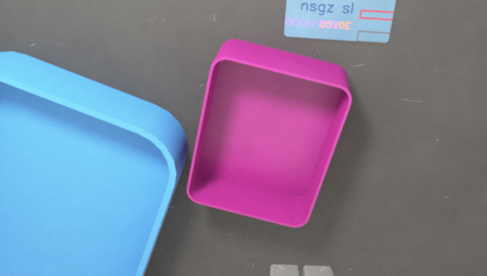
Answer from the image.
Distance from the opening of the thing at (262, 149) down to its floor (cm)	4.6 cm
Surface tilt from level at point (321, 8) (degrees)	0°
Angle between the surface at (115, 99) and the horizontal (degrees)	90°
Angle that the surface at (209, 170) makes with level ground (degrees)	0°
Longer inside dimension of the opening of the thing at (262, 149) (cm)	13.9 cm
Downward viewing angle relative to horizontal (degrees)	61°
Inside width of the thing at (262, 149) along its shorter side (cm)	10.9 cm
